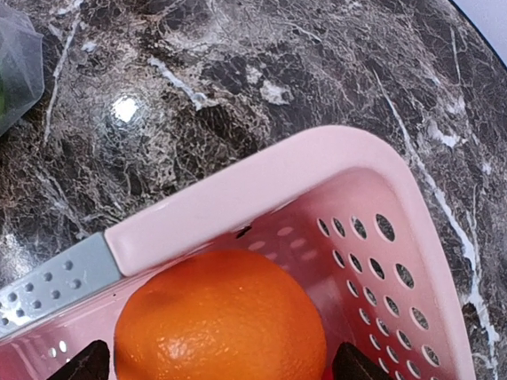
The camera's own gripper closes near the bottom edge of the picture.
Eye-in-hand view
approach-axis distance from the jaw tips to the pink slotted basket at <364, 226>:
1.2 cm
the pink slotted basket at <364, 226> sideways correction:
right 4.3 cm
